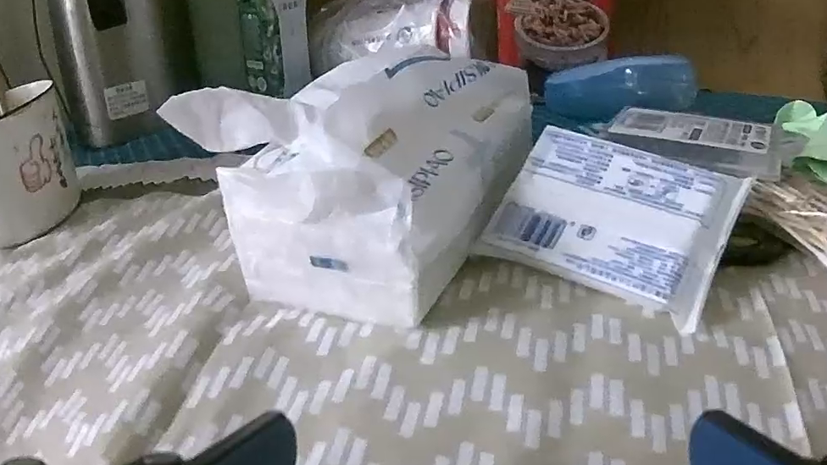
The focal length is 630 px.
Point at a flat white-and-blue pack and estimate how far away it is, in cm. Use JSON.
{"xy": [612, 213], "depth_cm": 25.3}
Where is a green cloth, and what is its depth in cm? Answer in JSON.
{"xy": [820, 138], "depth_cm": 31.5}
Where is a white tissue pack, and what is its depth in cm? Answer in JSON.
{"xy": [358, 188], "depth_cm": 21.2}
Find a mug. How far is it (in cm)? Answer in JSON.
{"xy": [11, 171], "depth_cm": 28.8}
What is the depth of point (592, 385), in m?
0.209
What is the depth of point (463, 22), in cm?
43.5
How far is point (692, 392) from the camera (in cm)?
20.4
